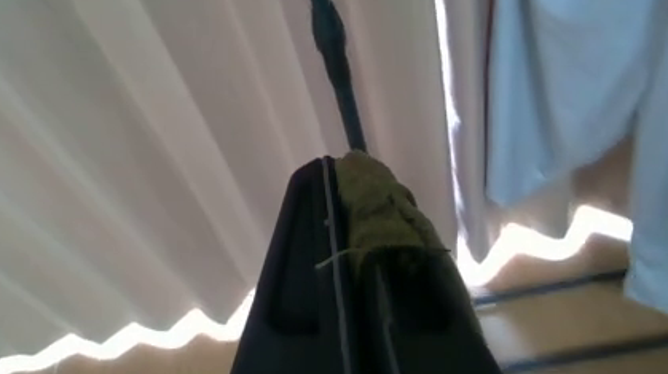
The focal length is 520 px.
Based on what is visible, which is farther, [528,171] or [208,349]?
[208,349]

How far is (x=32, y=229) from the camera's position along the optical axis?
1.01 metres

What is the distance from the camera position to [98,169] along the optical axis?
3.019 ft

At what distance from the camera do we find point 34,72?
761 mm

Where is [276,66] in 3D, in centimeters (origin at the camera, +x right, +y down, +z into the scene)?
(-9.3, -19.3, 84.3)

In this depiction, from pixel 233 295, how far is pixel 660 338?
936 mm

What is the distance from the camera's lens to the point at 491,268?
125.0cm

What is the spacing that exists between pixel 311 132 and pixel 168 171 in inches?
11.46

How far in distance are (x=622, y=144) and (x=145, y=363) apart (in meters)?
1.20

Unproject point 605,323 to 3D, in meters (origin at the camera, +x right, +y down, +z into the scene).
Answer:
(0.558, 0.285, 1.115)

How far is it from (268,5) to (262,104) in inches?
7.63

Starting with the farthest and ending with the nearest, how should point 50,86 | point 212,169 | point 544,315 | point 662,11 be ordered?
point 544,315
point 212,169
point 50,86
point 662,11

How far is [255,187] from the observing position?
101.2 centimetres

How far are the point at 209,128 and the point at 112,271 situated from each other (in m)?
0.51

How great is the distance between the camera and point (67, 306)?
1.25 meters

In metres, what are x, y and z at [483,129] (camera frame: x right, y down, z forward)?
(0.265, -0.102, 0.962)

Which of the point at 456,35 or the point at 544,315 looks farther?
the point at 544,315

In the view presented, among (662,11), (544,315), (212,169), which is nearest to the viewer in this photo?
(662,11)

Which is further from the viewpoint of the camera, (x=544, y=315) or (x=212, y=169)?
(x=544, y=315)

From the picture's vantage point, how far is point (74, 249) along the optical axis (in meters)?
1.08

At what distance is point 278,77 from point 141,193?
1.194ft

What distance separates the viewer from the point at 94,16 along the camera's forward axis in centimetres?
73.5

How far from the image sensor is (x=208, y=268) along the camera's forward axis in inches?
47.63
